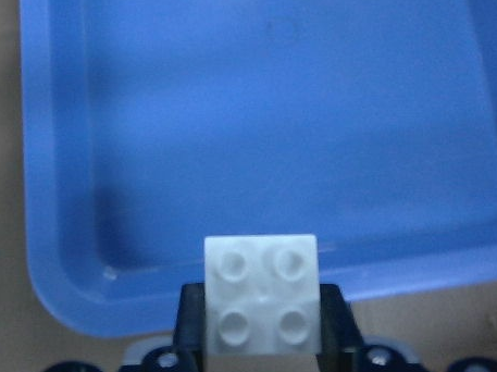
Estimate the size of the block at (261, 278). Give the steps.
Actual size ≈ 3.2 cm
Edge pixels: (261, 236), (263, 354)
Size in pixels = √((263 - 261)² + (354 - 236)²) = 118 px
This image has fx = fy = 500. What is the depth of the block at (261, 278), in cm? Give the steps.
Distance from the camera = focal length × actual size / size in pixels = 500 × 3.2 / 118 = 13.6 cm
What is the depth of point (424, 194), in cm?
22.3
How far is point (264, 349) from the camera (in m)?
0.142
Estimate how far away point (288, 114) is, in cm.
23.4
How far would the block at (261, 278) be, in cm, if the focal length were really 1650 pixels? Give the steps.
Distance from the camera = focal length × actual size / size in pixels = 1650 × 3.2 / 118 = 44.7 cm
